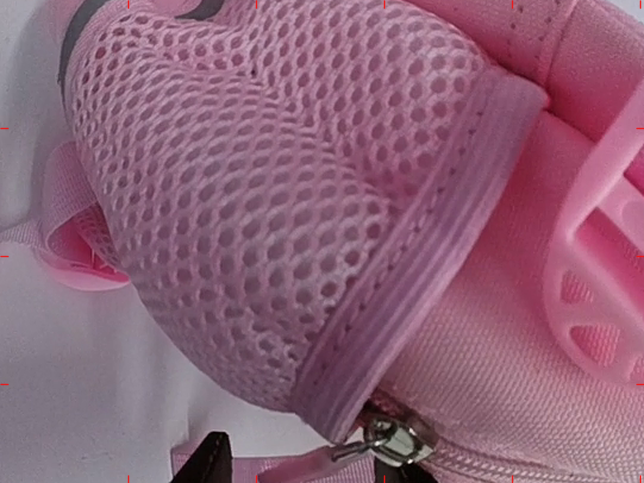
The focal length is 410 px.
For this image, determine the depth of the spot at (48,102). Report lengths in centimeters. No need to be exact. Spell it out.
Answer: Sixteen centimetres.
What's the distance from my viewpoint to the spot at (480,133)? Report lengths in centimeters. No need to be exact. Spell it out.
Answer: Six centimetres.
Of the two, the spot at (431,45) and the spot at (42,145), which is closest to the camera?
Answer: The spot at (431,45).
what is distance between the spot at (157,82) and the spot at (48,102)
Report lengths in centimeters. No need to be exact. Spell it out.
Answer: Fourteen centimetres.
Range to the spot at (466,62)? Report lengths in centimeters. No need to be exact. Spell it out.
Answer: Seven centimetres.
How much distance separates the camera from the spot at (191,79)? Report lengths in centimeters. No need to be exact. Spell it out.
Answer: Eight centimetres.
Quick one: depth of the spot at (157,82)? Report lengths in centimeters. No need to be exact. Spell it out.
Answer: Seven centimetres.
